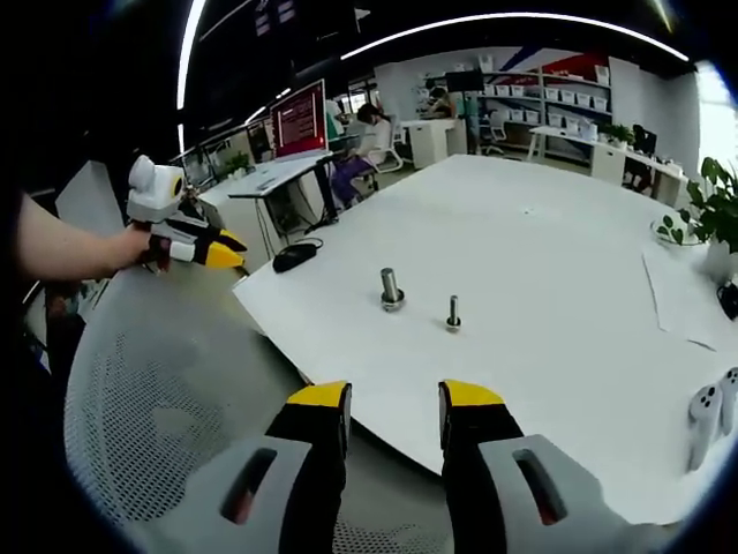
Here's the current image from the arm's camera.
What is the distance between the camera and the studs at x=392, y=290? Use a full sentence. The camera depth at the studs at x=392, y=290 is 14.0in.
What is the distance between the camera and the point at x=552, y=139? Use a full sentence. The camera depth at the point at x=552, y=139 is 140.1in.
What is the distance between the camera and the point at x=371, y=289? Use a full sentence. The camera depth at the point at x=371, y=289 is 16.6in.
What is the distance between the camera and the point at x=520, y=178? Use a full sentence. The camera depth at the point at x=520, y=178 is 29.4in.
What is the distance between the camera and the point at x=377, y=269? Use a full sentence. The camera depth at the point at x=377, y=269 is 18.2in.
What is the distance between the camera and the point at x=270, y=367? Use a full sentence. The camera depth at the point at x=270, y=367 is 13.3in.
